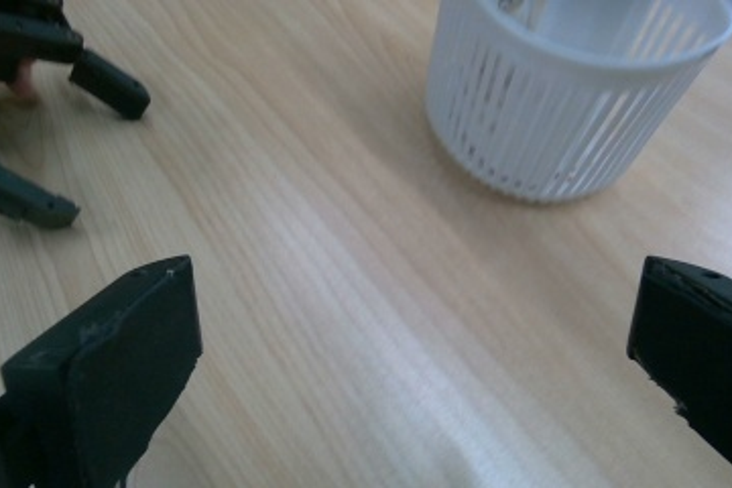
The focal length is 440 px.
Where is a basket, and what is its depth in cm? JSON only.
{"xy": [572, 96], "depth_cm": 16.8}
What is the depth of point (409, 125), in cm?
26.8
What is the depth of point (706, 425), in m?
0.07
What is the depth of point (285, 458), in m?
0.17
